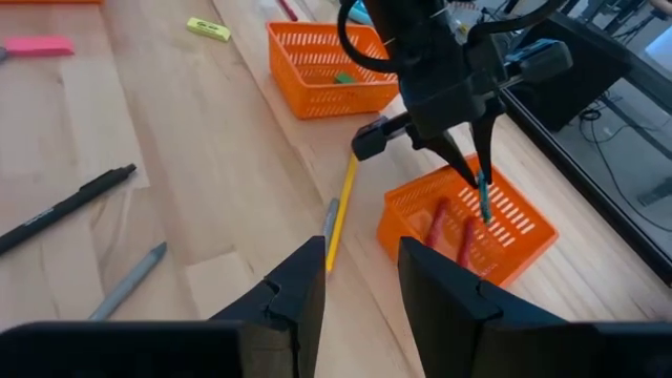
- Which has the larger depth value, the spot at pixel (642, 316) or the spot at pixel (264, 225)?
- The spot at pixel (642, 316)
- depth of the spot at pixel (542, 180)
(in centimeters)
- Approximately 47.7 cm
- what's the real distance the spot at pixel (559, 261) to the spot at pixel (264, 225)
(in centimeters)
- Approximately 33.7 cm
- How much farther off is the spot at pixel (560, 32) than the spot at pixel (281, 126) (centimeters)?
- Approximately 156.7 cm
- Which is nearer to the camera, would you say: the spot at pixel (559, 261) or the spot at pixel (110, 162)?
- The spot at pixel (110, 162)
